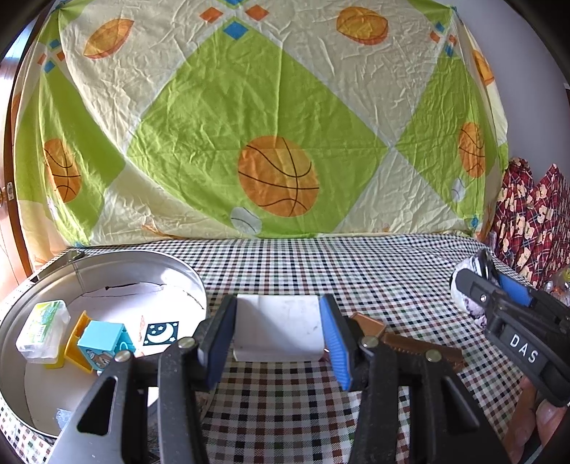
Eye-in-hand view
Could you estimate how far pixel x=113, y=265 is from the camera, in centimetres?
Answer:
24.4 centimetres.
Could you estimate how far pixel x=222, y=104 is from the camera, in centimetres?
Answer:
33.7 centimetres.
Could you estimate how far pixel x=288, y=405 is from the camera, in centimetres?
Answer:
13.9 centimetres.
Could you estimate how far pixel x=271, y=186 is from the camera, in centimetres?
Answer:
41.3 centimetres.
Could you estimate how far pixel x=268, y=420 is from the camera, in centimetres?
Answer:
12.4 centimetres.
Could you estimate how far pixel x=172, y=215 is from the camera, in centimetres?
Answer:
42.1 centimetres.
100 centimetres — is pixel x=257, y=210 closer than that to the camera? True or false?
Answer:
True.
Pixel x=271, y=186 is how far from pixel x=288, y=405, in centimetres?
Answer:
35.6 centimetres.
